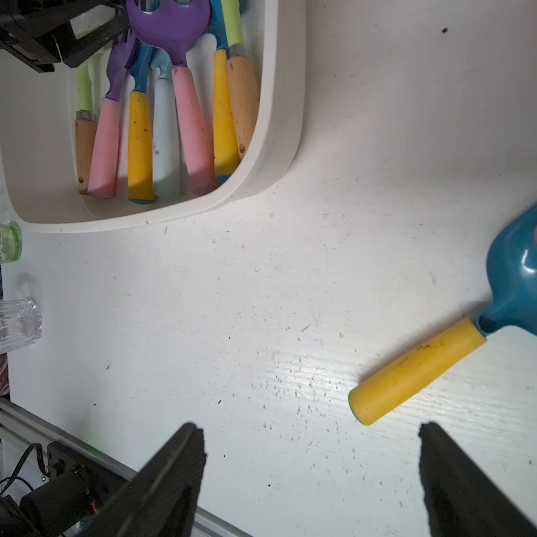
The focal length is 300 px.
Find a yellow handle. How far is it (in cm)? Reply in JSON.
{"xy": [399, 381], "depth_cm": 20.2}
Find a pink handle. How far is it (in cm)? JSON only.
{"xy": [107, 140], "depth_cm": 32.9}
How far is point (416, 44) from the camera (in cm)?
20.4
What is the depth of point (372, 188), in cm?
22.3
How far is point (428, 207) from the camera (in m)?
0.207
